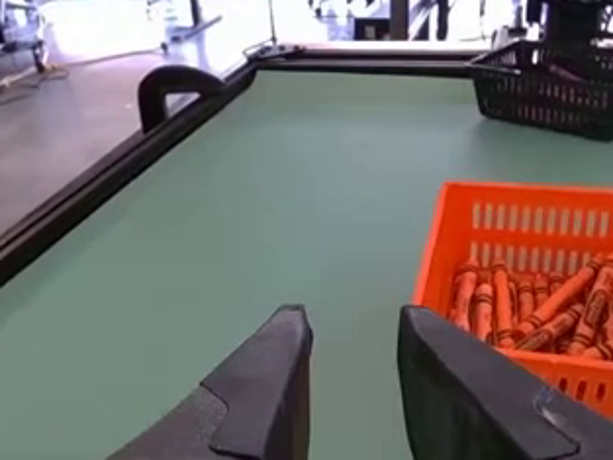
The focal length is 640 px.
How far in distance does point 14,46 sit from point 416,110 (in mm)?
3511

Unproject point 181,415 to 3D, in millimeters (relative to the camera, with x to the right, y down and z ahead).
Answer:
(-14, 20, 68)

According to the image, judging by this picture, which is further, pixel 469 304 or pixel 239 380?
pixel 469 304

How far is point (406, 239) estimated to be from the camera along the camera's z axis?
1.431 feet

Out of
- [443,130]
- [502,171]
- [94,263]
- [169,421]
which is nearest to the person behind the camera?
[169,421]

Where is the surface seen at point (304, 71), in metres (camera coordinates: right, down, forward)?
(-0.003, -0.208, 0.830)

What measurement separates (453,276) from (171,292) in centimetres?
17.3

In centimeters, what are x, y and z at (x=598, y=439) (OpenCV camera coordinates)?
(2.9, 2.1, 6.3)

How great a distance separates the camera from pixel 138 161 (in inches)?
22.57

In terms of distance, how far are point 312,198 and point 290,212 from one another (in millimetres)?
27

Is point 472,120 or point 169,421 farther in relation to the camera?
point 472,120

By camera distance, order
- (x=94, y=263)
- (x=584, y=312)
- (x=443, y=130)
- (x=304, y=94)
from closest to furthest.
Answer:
(x=584, y=312)
(x=94, y=263)
(x=443, y=130)
(x=304, y=94)

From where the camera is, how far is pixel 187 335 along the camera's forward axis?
35.8cm

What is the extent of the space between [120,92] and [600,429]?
3.526 m

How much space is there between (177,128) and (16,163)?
2.317 meters

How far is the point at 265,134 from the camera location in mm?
638

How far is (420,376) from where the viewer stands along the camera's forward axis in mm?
90

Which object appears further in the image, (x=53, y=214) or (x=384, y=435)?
(x=53, y=214)

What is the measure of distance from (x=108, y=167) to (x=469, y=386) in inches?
20.32

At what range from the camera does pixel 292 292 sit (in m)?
0.388

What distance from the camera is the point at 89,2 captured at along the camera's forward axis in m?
3.769

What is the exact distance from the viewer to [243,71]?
0.800 metres

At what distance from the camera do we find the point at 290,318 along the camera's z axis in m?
0.101
